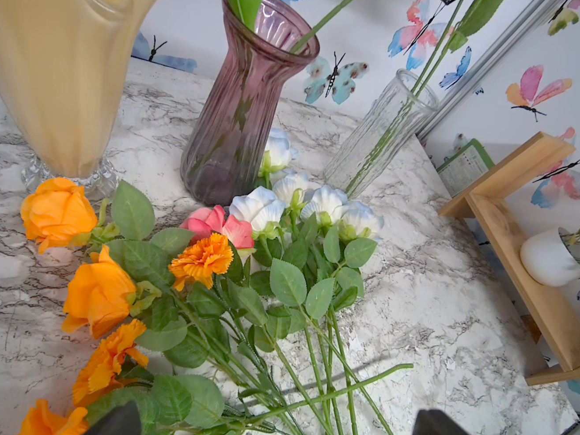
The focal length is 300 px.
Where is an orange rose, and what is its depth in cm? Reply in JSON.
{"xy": [58, 214], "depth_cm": 28.0}
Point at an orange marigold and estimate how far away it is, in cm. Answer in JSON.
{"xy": [205, 260], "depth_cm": 28.1}
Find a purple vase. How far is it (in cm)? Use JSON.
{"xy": [223, 153], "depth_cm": 34.9}
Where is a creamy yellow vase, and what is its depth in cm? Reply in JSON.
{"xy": [52, 35], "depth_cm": 18.2}
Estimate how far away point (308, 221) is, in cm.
39.2
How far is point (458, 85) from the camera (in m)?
0.76
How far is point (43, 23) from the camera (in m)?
0.17
